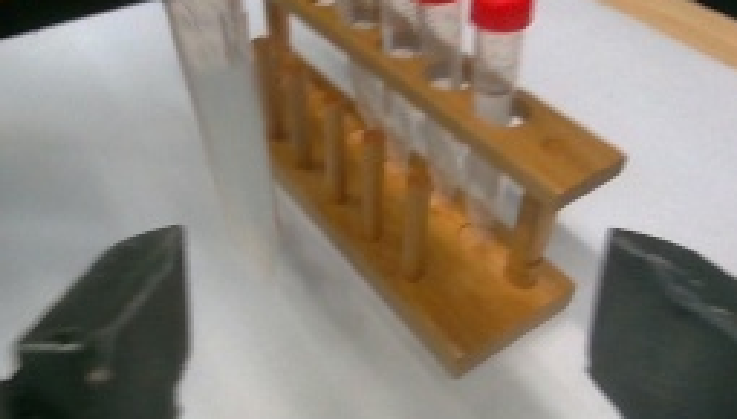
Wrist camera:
Input: Guess how far pixel (593, 261) is from the lens.
Output: ~0.306 m
Input: Would pixel (573, 218) be farther from the viewpoint than pixel (553, 30)? Yes or no?
Output: no
Input: Depth reading at pixel (362, 33)?
Output: ~0.287 m
Input: What's the distance to pixel (304, 296) from the camera position?
Output: ~0.287 m
Input: camera distance: pixel (663, 345) less than pixel (541, 226)? Yes or no?
Output: yes
